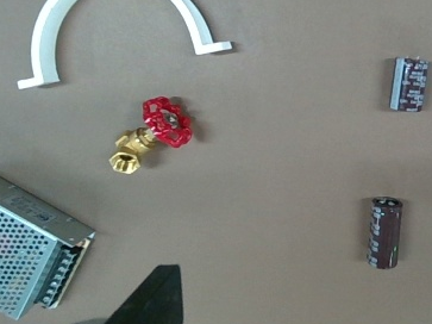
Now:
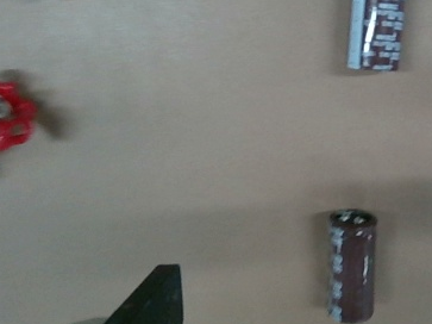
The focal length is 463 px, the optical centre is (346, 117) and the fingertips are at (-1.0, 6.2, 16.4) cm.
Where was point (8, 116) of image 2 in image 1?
[178, 126]
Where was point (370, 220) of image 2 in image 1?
[398, 204]
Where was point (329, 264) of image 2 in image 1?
[371, 230]
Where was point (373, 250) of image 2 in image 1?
[399, 223]
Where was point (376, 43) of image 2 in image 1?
[409, 95]
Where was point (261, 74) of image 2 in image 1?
[333, 108]
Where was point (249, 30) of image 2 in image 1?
[327, 80]
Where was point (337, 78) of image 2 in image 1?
[382, 112]
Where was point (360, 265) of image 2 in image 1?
[391, 232]
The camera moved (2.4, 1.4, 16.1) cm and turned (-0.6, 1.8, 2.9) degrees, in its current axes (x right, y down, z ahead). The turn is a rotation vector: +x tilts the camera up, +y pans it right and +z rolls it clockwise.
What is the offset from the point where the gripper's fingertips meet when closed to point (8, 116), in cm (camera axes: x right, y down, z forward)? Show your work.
In image 1: (178, 126)
Lens distortion: small
Without the rotation = (178, 126) rotated by (0.6, -1.8, -2.9) degrees = (162, 130)
Disparity in x = 162 - 8 = 154 px
Pixels from centre = 162 - 346 = -184 px
Depth = (focal length · move right - pixels from centre · move ahead) / disparity = (463 · 2.4 - (-184) · 16.1) / 154 = (1111.2 - (-2962.4)) / 154 = 4073.6 / 154 = 26.5 cm
Right of the camera ≈ -19.6 cm
Down from the camera ≈ -0.1 cm
From the fingertips = (right, down, depth) - fingertips = (-19.6, -0.1, 26.5) - (-1.0, 6.2, 16.4) = (-18.6, -6.3, 10.1) cm
Would closing now pinch that exact spot? no
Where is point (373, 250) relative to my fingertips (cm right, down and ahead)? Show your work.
In image 1: (399, 223)
Lens distortion: small
Without the rotation = (399, 223) rotated by (0.6, -1.8, -2.9) degrees = (389, 215)
Disparity in y = 215 - 250 = -35 px
Pixels from centre = 215 - 117 = 98 px
Depth = (focal length · move down - pixels from centre · move ahead) / disparity = (463 · 1.4 - 98 · 16.1) / (-35) = (648.2 - 1577.8) / (-35) = -929.6 / (-35) = 26.6 cm
Right of the camera = (x - centre x) · depth / focal length = (373 - 346) · 26.6 / 463 = 1.6 cm
Down from the camera = (y - centre y) · depth / focal length = (250 - 117) · 26.6 / 463 = 7.6 cm
From the fingertips = (right, down, depth) - fingertips = (1.6, 7.6, 26.6) - (-1.0, 6.2, 16.4) = (2.6, 1.4, 10.2) cm
Would closing now pinch that exact spot? no
